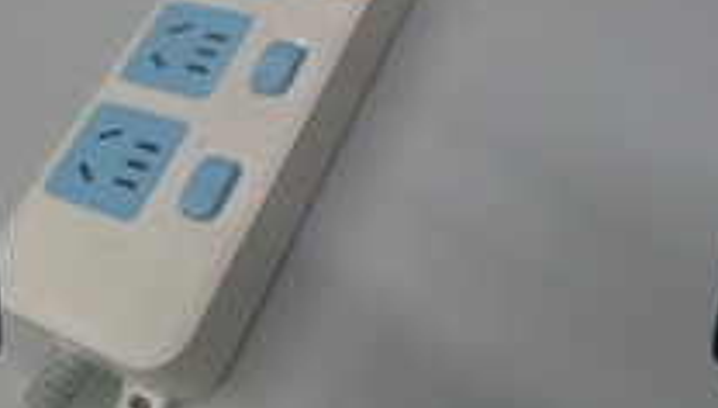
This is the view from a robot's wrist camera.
[INFO] the strip located at <215, 122> depth: 210 mm
[INFO] camera range to pixel <605, 8>: 243 mm
[INFO] closer: pixel <298, 226> or pixel <1, 157>: Pixel <298, 226>
